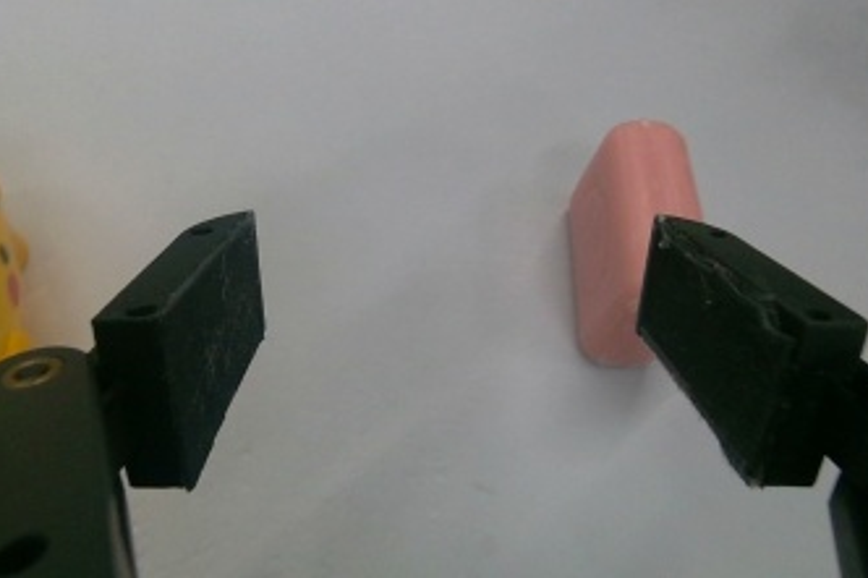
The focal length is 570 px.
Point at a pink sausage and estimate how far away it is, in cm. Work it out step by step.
Pixel: (636, 184)
Edge pixels: (635, 121), (635, 364)
Size in pixels = 364 - 121 = 243 px
Real size: about 8.6 cm
Distance = focal length * real size / size in pixels = 570 * 8.6 / 243 = 20.2 cm
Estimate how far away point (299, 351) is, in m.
0.201
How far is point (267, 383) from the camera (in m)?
0.193
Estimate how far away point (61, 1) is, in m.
0.282
